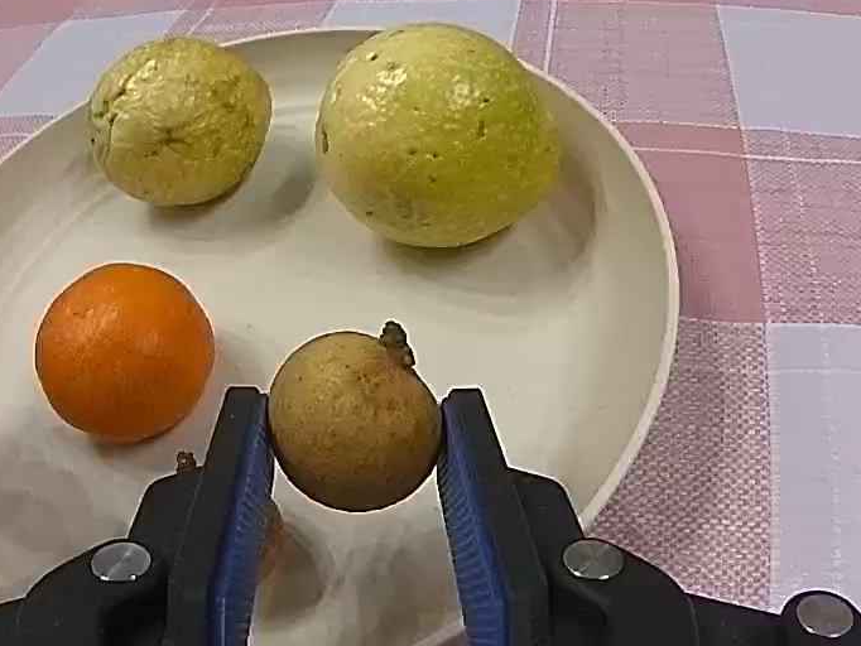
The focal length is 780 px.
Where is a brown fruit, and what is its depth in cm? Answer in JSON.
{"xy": [351, 422], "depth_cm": 10.7}
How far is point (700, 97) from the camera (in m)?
0.232
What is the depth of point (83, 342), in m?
0.162
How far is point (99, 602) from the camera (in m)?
0.069
